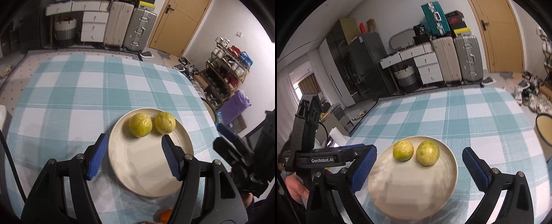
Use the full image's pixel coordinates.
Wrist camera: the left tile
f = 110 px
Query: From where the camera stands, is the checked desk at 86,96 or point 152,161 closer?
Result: point 152,161
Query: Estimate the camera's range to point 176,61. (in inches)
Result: around 76.8in
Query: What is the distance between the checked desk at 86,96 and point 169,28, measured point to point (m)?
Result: around 2.220m
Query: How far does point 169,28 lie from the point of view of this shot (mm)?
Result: around 1589mm
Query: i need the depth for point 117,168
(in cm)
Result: around 16.0cm
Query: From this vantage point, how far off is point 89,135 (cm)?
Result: around 19.6cm
